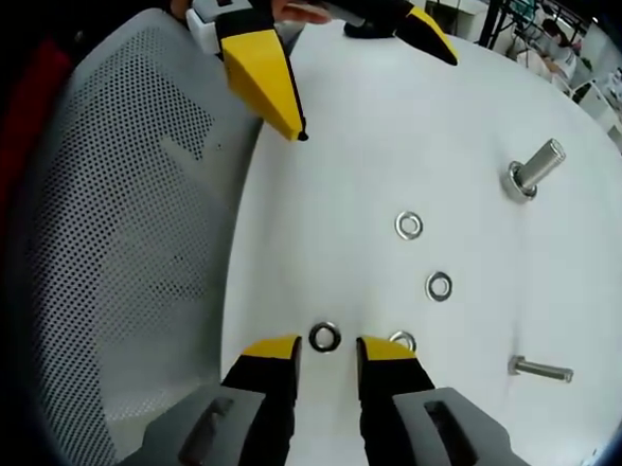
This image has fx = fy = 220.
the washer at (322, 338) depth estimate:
125 millimeters
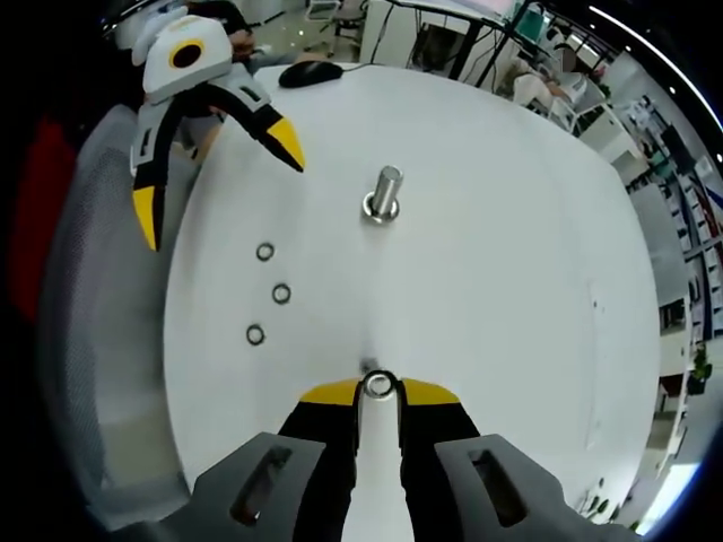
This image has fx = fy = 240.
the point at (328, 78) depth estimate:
303 millimeters
